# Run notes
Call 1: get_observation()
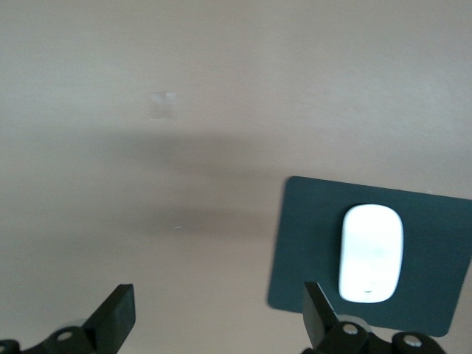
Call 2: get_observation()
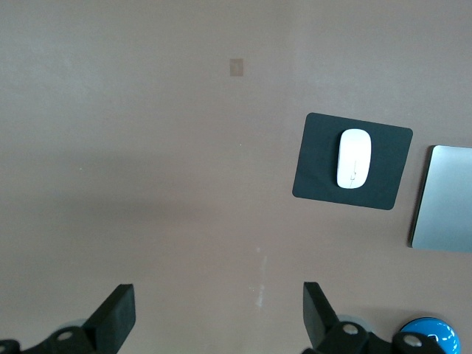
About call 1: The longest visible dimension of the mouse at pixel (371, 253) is 109 mm.
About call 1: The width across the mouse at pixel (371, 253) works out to 62 mm.
